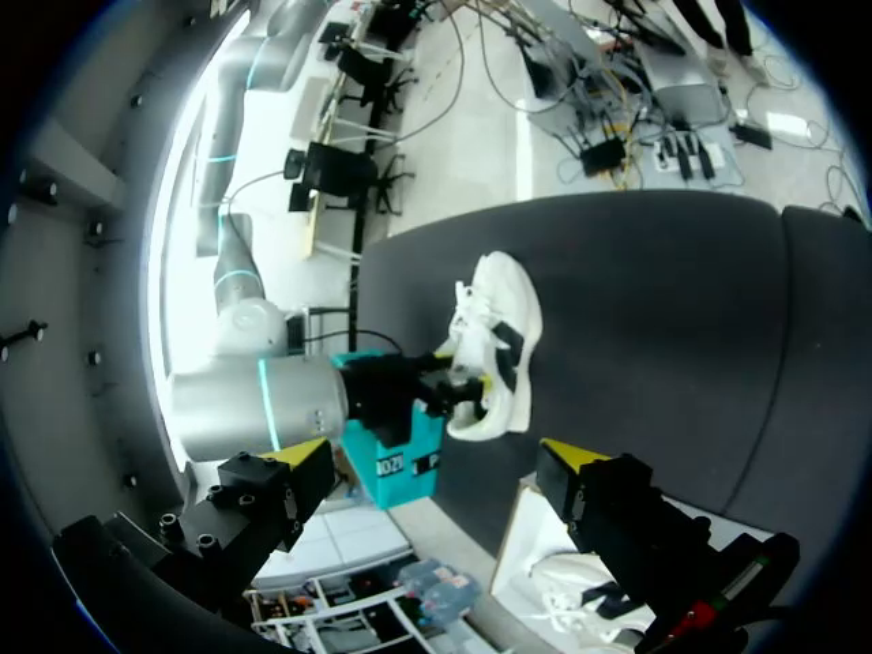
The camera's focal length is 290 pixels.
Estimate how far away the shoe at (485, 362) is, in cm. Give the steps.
True size ≈ 28.8 cm
Edge pixels: (475, 439), (500, 252)
Size in the image = √((500 - 475)² + (439 - 252)²) = 189 px
Depth = focal length · true size / size in the image = 290 · 28.8 / 189 = 44.2 cm
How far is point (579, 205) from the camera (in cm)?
33.5
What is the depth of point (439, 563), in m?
2.033
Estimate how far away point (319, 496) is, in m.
0.093
